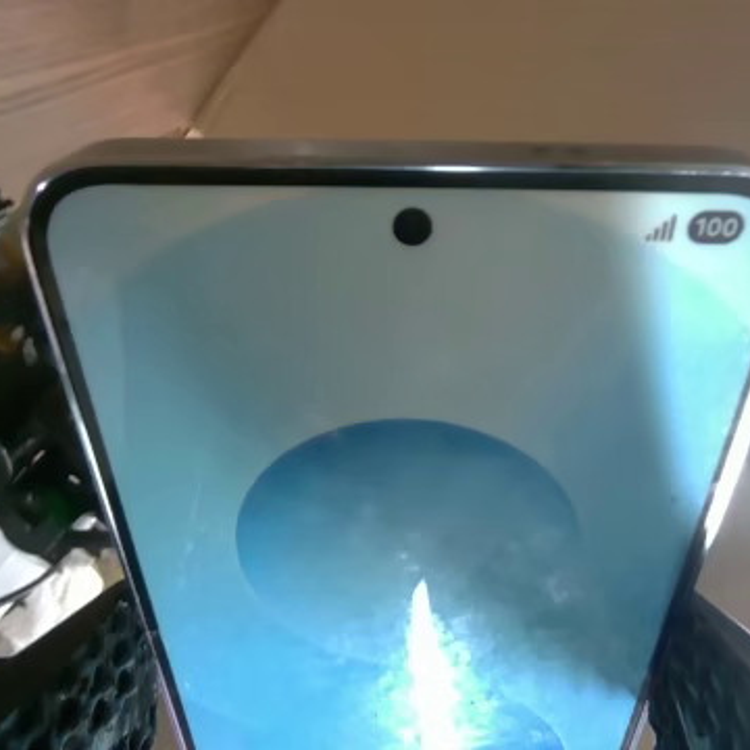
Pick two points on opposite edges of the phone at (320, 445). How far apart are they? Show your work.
Real size ≈ 7.2 cm
Endpoints: (84, 445), (746, 445)
Size in pixels = 746 - 84 = 662 px
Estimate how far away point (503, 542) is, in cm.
7.9
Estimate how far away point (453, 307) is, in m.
0.064
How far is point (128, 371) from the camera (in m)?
0.070
